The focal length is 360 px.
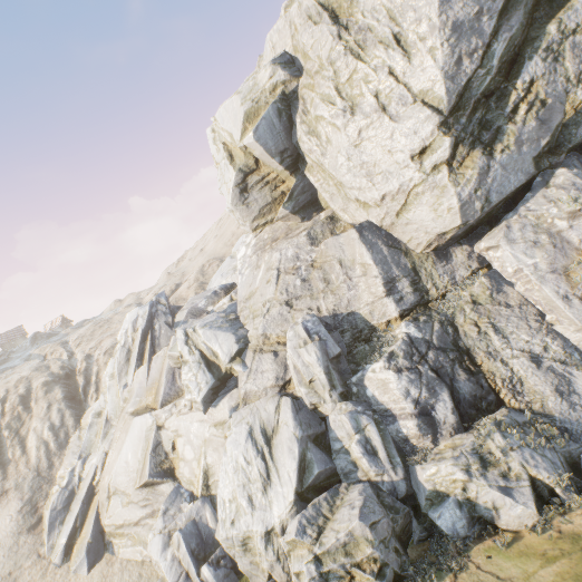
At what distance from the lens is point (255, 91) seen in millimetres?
20500

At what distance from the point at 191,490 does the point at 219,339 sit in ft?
25.0

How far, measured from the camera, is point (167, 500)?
53.9ft

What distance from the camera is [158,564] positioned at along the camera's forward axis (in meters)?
14.6

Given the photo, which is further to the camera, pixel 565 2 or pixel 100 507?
pixel 100 507

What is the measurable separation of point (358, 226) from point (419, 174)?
370cm

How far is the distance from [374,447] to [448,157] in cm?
1143

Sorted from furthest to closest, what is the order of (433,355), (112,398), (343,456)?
(112,398) > (433,355) > (343,456)

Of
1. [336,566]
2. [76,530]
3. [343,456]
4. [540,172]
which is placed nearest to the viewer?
[336,566]

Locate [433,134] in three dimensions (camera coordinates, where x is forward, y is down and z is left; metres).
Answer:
(14.66, -6.01, -5.46)

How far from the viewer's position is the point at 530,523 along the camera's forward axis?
31.9 ft

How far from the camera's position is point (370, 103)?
53.3 feet

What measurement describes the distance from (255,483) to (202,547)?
4249mm

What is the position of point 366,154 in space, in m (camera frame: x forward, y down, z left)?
(16.89, -6.12, -3.35)

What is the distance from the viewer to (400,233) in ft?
56.6

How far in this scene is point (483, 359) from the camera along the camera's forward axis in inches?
550

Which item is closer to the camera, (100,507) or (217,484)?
(217,484)

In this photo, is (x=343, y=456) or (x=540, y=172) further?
(x=540, y=172)

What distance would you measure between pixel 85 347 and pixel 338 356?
36.9 meters

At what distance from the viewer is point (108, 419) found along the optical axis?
24.3 metres

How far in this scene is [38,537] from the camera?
1943cm

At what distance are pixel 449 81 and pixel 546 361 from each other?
10838 millimetres

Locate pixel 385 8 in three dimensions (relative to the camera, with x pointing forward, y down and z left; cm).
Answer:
(1551, -1136, -374)
